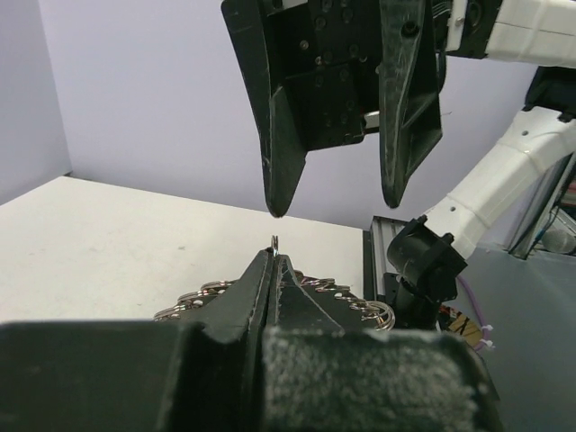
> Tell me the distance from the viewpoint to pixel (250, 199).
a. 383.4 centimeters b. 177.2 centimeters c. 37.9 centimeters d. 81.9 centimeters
d. 81.9 centimeters
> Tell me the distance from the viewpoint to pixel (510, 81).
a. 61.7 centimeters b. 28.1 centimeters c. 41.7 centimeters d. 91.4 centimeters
a. 61.7 centimeters
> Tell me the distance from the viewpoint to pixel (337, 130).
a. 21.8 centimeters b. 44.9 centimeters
a. 21.8 centimeters
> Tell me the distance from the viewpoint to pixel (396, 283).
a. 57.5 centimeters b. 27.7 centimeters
a. 57.5 centimeters
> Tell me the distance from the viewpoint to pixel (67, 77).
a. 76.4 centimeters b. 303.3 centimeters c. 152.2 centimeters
a. 76.4 centimeters
